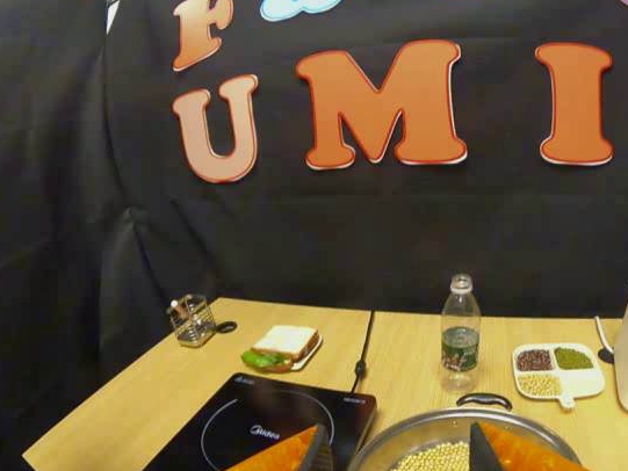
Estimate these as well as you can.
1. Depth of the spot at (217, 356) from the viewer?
71.0 cm
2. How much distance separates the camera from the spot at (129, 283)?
103.1 cm
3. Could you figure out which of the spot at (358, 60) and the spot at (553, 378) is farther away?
the spot at (358, 60)
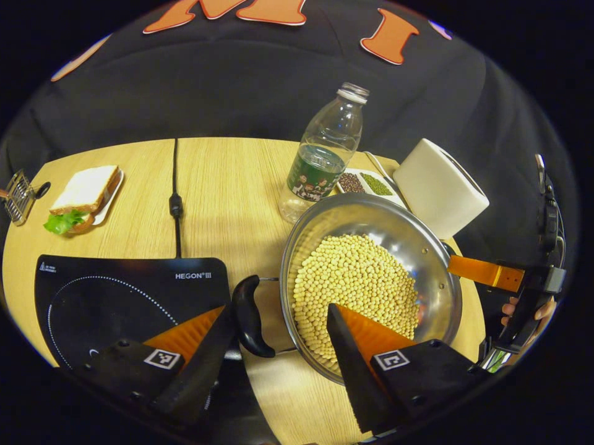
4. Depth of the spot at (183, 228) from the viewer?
22.9 cm
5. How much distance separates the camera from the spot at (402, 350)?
6.7 cm
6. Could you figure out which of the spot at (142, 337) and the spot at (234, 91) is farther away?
the spot at (234, 91)
